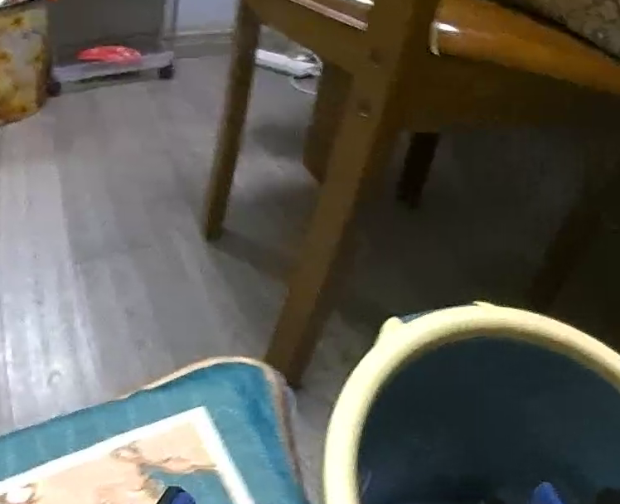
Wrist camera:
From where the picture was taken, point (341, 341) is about 64.2 cm away.
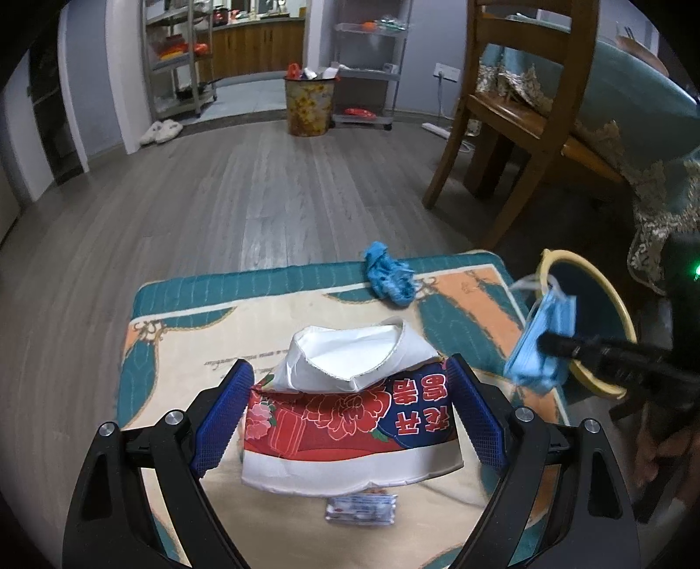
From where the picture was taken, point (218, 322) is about 26.1 cm away.
